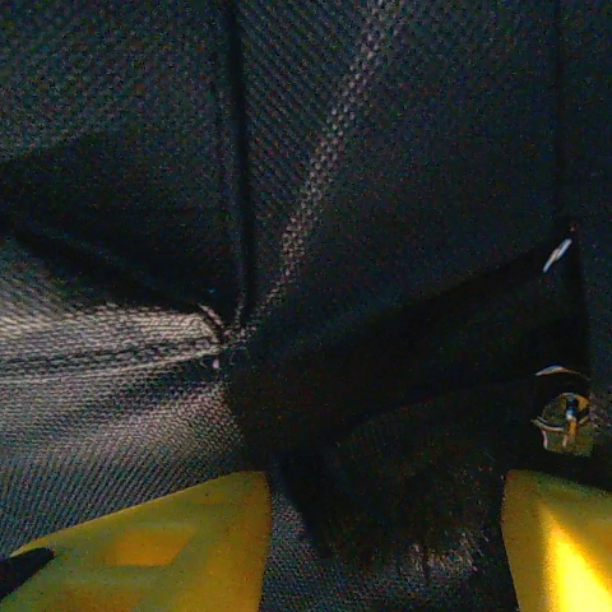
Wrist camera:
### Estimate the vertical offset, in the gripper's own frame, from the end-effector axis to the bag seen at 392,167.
up 2.2 inches

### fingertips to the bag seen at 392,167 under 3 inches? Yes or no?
yes

